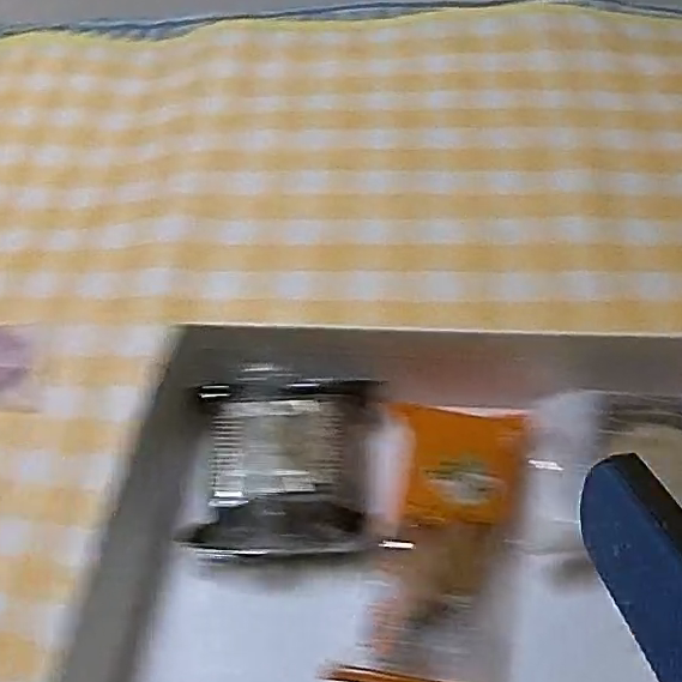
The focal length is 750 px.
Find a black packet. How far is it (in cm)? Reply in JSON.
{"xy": [282, 469], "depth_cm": 29.1}
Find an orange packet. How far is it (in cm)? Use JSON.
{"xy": [450, 517], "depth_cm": 26.9}
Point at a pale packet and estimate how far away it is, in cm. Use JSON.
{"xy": [629, 433], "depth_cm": 27.5}
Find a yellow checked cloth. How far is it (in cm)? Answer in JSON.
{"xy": [288, 181], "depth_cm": 45.9}
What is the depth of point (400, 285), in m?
0.393
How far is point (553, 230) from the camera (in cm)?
39.8
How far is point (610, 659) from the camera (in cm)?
23.7
